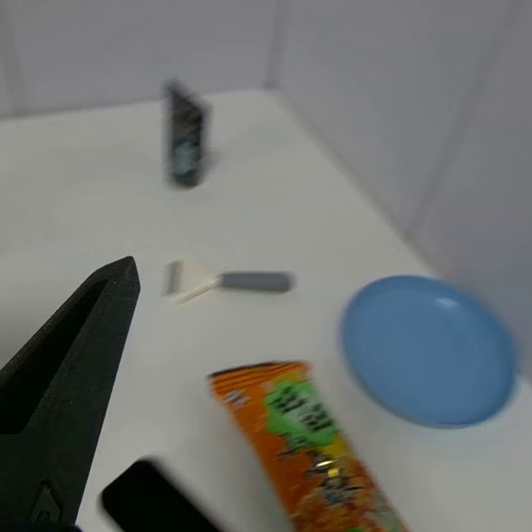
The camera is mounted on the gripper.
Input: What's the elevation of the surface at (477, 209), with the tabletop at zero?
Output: 116mm
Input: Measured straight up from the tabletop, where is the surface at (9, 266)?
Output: 0mm
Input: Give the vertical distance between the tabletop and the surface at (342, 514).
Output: 47mm
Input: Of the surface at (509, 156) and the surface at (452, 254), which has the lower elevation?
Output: the surface at (452, 254)
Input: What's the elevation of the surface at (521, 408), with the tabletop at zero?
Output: 0mm
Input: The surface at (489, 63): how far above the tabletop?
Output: 256mm
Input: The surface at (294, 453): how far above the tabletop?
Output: 46mm
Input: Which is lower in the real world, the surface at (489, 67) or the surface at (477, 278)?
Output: the surface at (477, 278)
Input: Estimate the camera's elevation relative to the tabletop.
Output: 467mm
